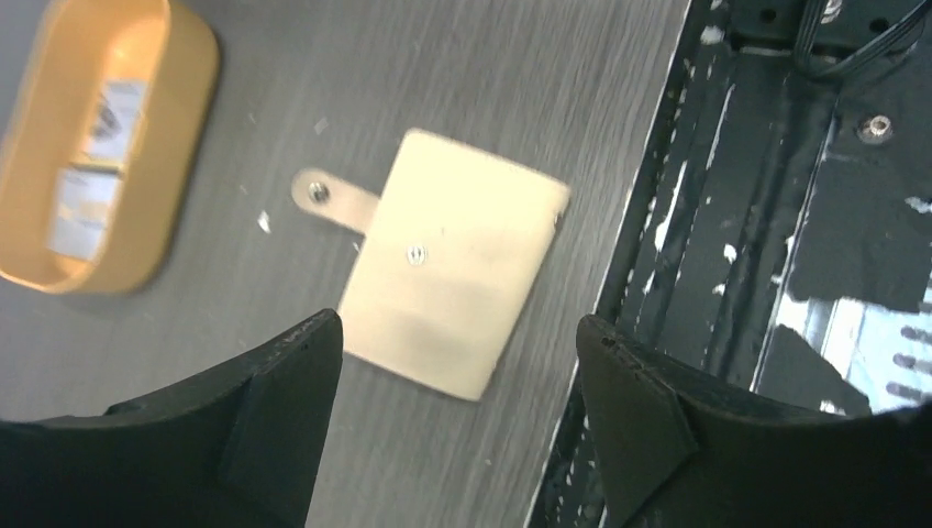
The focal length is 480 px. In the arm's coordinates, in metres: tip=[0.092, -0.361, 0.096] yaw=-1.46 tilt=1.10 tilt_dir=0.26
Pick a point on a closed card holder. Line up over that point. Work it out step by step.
Closed card holder: pixel (456, 264)
Where the gripper would land: (500, 337)
Error right in the image ≈ -0.017 m
Error up in the image ≈ 0.031 m
Image right, in the arm's axes = (cos(yaw), sin(yaw)) = (cos(-1.46), sin(-1.46)) = (0.111, -0.994)
Image up, in the arm's axes = (-sin(yaw), cos(yaw)) = (0.994, 0.111)
Move = error right × image right + error up × image up = -0.017 × (0.111, -0.994) + 0.031 × (0.994, 0.111) = (0.029, 0.020) m
New position = tip + move = (0.092, -0.361) + (0.029, 0.020) = (0.121, -0.341) m
Distance to move = √(0.029² + 0.020²) = 0.035 m
Lined up to begin with (within 0.02 m)? 0.035 ≥ 0.02, so no
